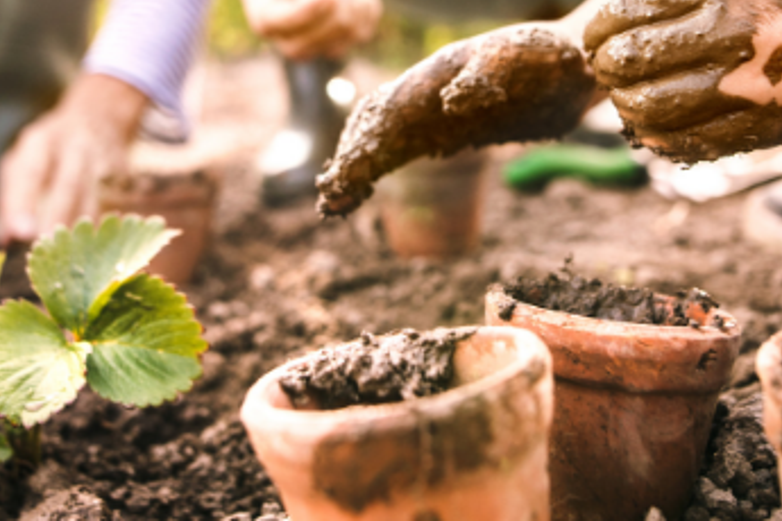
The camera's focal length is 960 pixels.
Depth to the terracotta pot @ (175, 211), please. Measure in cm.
68.2
